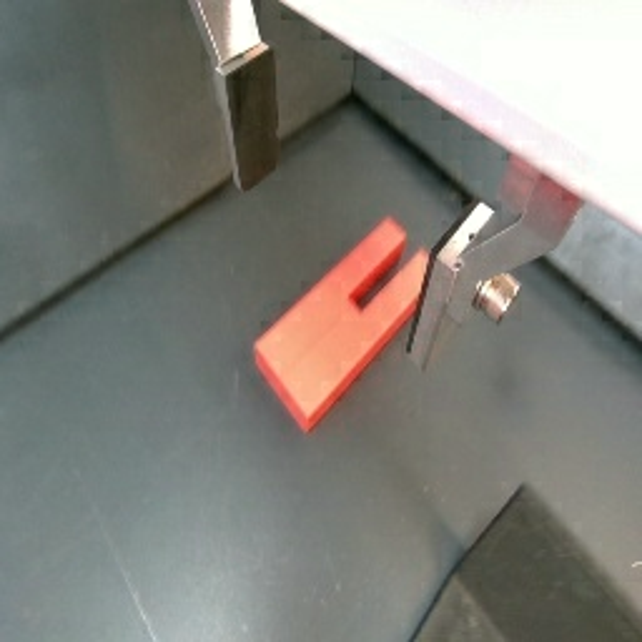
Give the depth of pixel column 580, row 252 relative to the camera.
around 8.8 in
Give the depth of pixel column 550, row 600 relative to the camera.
around 5.6 in
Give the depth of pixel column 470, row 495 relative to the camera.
around 7.2 in
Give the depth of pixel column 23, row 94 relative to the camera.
around 7.5 in
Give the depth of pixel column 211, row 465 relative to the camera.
around 7.1 in
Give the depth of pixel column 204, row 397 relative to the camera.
around 7.7 in
